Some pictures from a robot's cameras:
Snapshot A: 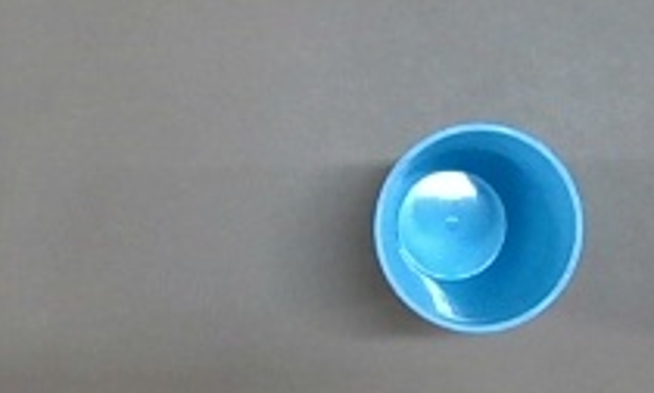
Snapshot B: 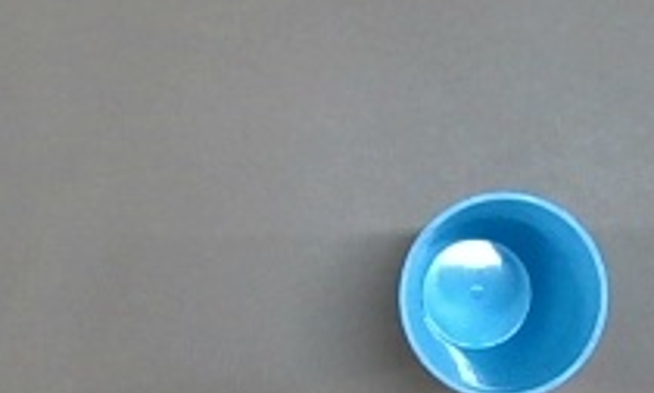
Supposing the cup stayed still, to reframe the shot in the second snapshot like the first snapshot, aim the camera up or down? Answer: down
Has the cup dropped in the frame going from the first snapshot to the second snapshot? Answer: yes
